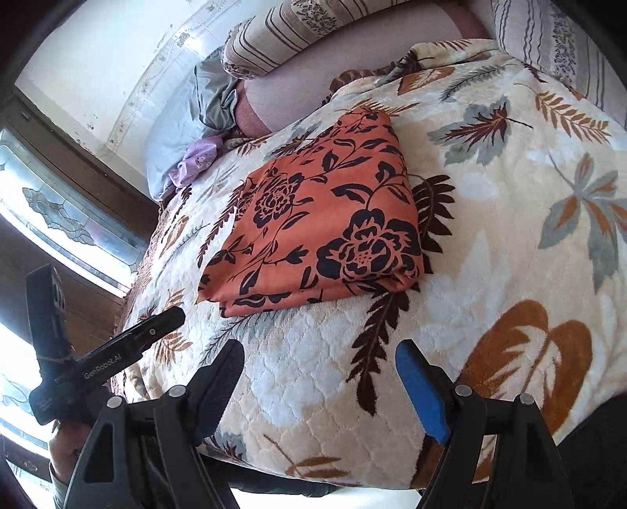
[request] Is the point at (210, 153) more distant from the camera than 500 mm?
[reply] Yes
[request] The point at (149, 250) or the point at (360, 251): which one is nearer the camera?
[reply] The point at (360, 251)
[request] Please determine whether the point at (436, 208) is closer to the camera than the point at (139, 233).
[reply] Yes
